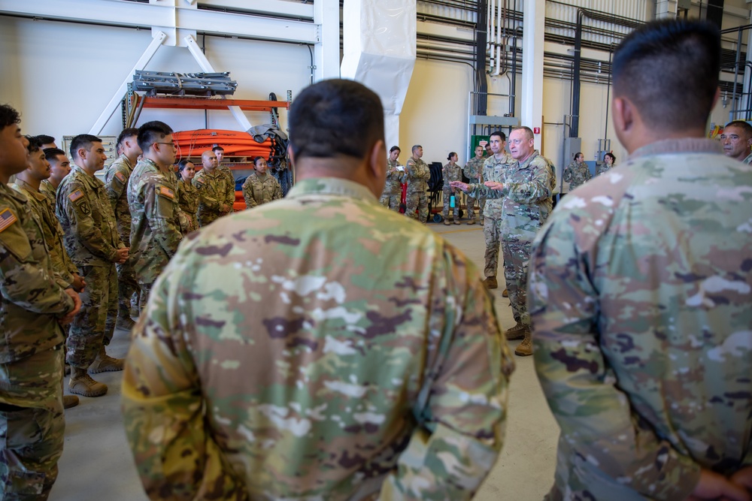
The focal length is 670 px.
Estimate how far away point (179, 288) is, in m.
1.961
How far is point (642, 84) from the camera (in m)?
2.174
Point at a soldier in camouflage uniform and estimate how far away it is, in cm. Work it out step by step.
Pixel: (91, 264)
Edge pixels: (86, 134), (95, 395)
Size in pixels = √((95 − 86)² + (395 − 134)²) = 261 px
Real size ≈ 176.0 cm
Depth = focal length × real size ÷ size in pixels = 670 × 176.0 ÷ 261 = 451.8 cm
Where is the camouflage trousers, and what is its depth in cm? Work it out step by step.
Pixel: (93, 315)
Edge pixels: (80, 367), (107, 264)
Size in pixels = √((107 − 80)² + (367 − 264)²) = 106 px
Real size ≈ 70.2 cm
Depth = focal length × real size ÷ size in pixels = 670 × 70.2 ÷ 106 = 443.7 cm
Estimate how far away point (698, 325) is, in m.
2.112
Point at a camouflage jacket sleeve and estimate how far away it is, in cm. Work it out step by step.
Pixel: (87, 225)
Edge pixels: (68, 185), (110, 261)
Size in pixels = √((110 − 68)² + (261 − 185)²) = 87 px
Real size ≈ 57.5 cm
Depth = focal length × real size ÷ size in pixels = 670 × 57.5 ÷ 87 = 442.8 cm
